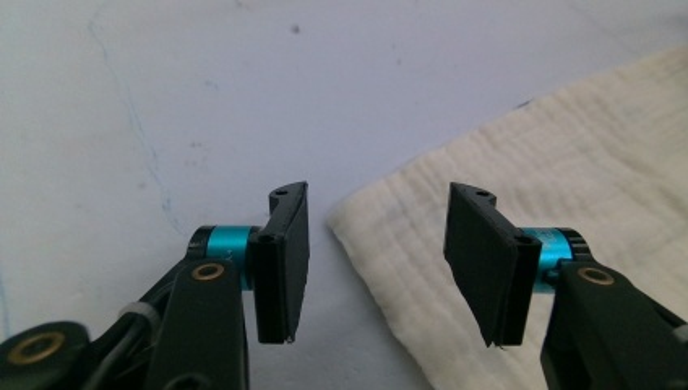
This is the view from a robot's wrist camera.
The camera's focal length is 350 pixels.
### distance camera the surface at 364,121
In centimetres, please. No need to be exact.
17 centimetres

### Give me the depth of the surface at 490,56. In centimetres, please. No need to be exact.
21 centimetres

### What's the length of the vector from the surface at 568,340 to the surface at 64,233 (centimetres)? No need to be exact.
15 centimetres

### How far back from the lens is the surface at 64,233 (centimetres)? No need to be exact.
12 centimetres

### In this photo, does the surface at 507,106 lie less than 27 centimetres from the point the shot was taken from? Return a boolean.
true

### what is distance of the surface at 568,340 to the camera
In centimetres, please. No need to be exact.
6 centimetres

